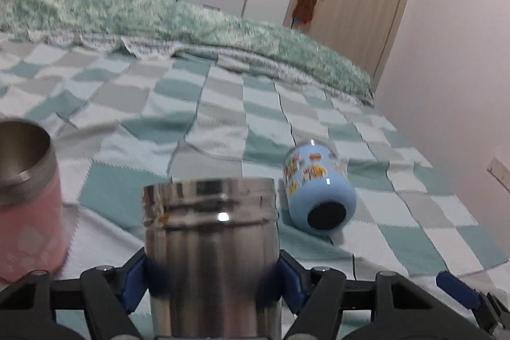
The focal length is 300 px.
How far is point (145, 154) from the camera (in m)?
0.389
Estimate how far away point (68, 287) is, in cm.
8.8
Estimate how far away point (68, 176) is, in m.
0.315
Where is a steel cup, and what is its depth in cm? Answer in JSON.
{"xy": [212, 254], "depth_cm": 10.7}
